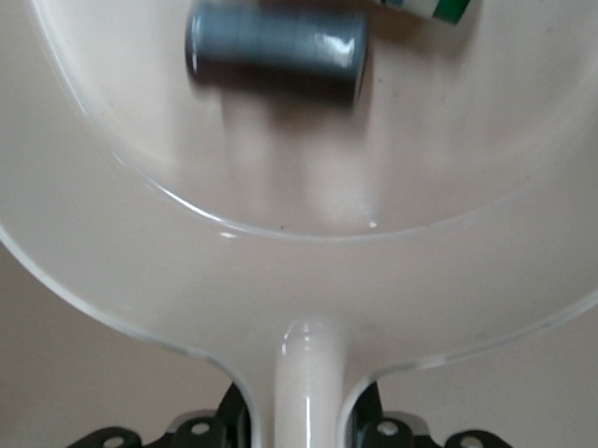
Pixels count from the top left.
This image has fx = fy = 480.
[request] So how far is the beige dustpan at 344,261 from the dark block at 276,43? Use a full sentence.
[reply] From the beige dustpan at 344,261 to the dark block at 276,43 it is 3.1 inches.
[request] is the dark block at 276,43 nearer to camera compared to the point at 172,371
[reply] yes
[request] How far is the point at 114,71 from the point at 318,113? Use a full sentence.
[reply] The real-world distance between the point at 114,71 and the point at 318,113 is approximately 3.1 inches.
[request] I need to know if the beige dustpan at 344,261 is closer than 9 inches to the camera.
[reply] yes
[request] How far away from the viewer does the point at 318,113 sit? Use a full sentence.
[reply] The range from the camera to the point at 318,113 is 7.2 inches.
[request] How far apart are the point at 232,76 and the point at 138,206 in real space, point to point? Use a full sentence.
[reply] The distance of the point at 232,76 from the point at 138,206 is about 2.3 inches.
[request] camera to the point at 138,206 distance pls
Use a full sentence.
[reply] The point at 138,206 lies at roughly 7.1 inches from the camera.
